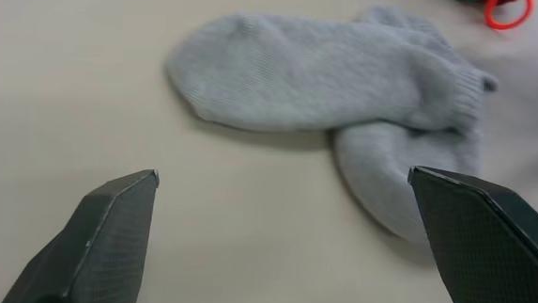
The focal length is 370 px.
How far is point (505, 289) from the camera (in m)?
0.064
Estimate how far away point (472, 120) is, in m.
0.176
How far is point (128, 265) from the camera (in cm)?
7.5
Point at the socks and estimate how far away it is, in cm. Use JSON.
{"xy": [328, 89], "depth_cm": 17.5}
